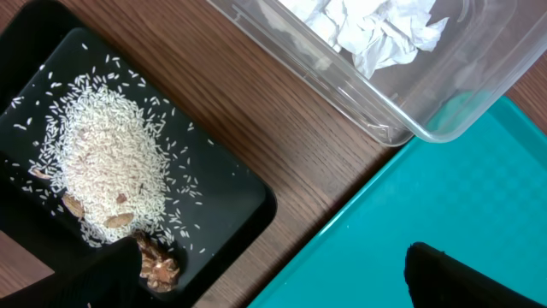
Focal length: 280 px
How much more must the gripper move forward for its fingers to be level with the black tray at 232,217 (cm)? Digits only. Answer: 15.9
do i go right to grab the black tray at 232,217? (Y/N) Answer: N.
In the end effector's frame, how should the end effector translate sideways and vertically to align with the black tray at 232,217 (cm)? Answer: left by 4.3, down by 11.3
